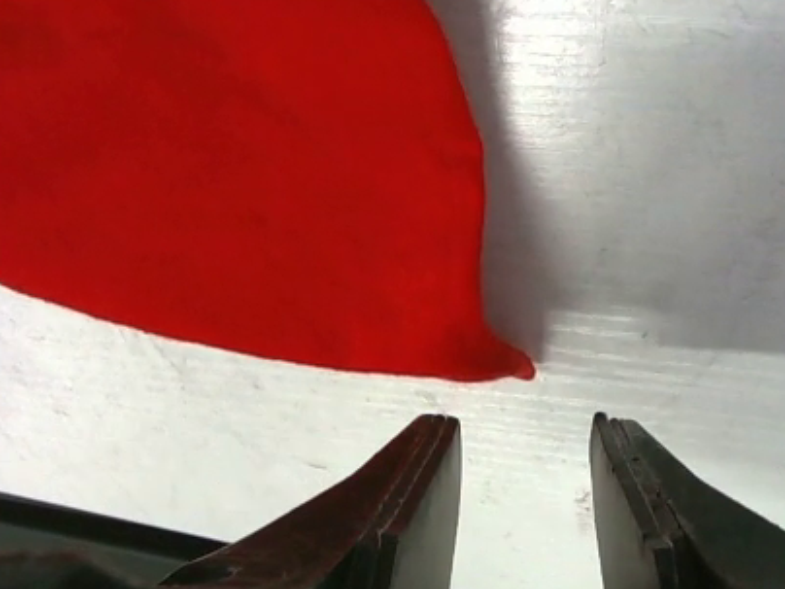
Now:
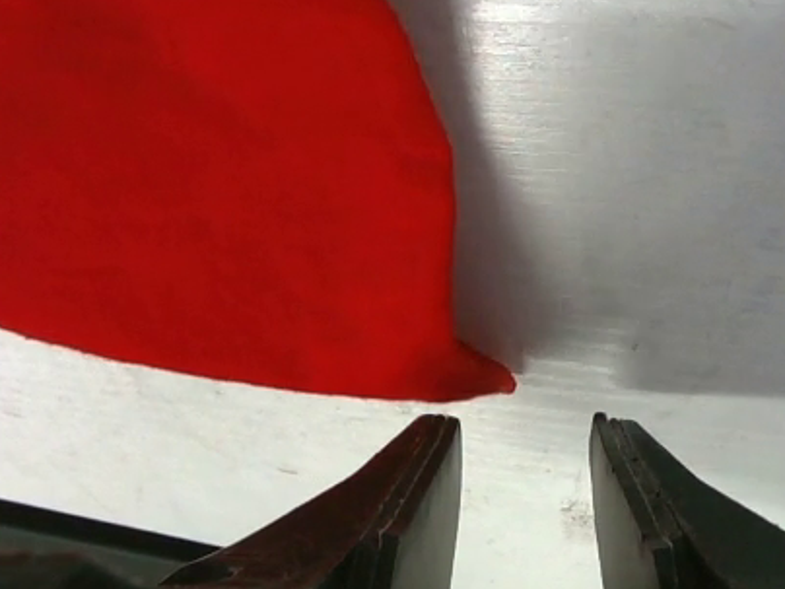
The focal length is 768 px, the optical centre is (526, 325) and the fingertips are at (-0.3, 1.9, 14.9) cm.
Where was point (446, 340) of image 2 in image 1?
[472, 324]
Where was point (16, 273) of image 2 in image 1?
[89, 260]
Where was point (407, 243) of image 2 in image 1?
[439, 233]
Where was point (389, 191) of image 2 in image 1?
[425, 186]
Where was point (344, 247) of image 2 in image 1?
[383, 237]
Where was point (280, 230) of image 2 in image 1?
[327, 221]
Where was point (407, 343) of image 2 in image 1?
[436, 326]
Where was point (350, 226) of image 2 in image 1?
[389, 217]
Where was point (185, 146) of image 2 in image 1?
[247, 145]
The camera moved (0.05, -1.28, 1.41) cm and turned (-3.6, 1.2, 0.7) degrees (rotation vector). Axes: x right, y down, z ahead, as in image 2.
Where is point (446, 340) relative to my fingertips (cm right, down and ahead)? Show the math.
Match in image 1: (472, 324)
Lens distortion: small
Without the rotation = (472, 324) rotated by (3.6, -1.2, -0.7) degrees = (455, 276)
Parallax in y = 276 − 340 = -64 px
Pixels from centre = 276 − 325 = -49 px
Depth = (focal length × move down − pixels from centre × move ahead) / parallax = (768 × (-1.28) − (-49) × 1.41) / (-64) = (-983.04 − (-69.09)) / (-64) = -913.95 / (-64) = 14.3 cm
Right of the camera = (x − centre x) × depth / focal length = (446 − 526) × 14.3 / 768 = -1.5 cm
Down from the camera = (y − centre y) × depth / focal length = (340 − 325) × 14.3 / 768 = 0.3 cm
From the fingertips = (right, down, depth) − fingertips = (-1.5, 0.3, 14.3) − (-0.3, 1.9, 14.9) = (-1.2, -1.6, -0.6) cm
Between the fingers? maybe
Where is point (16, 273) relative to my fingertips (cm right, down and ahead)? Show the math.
Match in image 1: (89, 260)
Lens distortion: small
Without the rotation = (89, 260) rotated by (3.6, -1.2, -0.7) degrees = (63, 216)
Parallax in y = 216 − 273 = -57 px
Pixels from centre = 216 − 325 = -109 px
Depth = (focal length × move down − pixels from centre × move ahead) / parallax = (768 × (-1.28) − (-109) × 1.41) / (-57) = (-983.04 − (-153.69)) / (-57) = -829.35 / (-57) = 14.6 cm
Right of the camera ≈ -9.9 cm
Down from the camera ≈ -1.0 cm
From the fingertips = (right, down, depth) − fingertips = (-9.9, -1.0, 14.6) − (-0.3, 1.9, 14.9) = (-9.6, -2.9, -0.3) cm
Between the fingers? no
